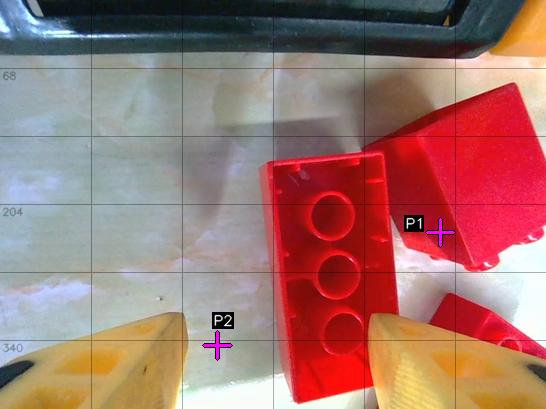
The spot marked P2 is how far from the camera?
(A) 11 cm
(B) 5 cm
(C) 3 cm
(A) 11 cm
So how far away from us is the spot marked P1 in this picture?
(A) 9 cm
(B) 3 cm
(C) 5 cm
(A) 9 cm
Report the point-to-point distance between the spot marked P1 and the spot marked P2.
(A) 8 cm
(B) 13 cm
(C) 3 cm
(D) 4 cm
(A) 8 cm
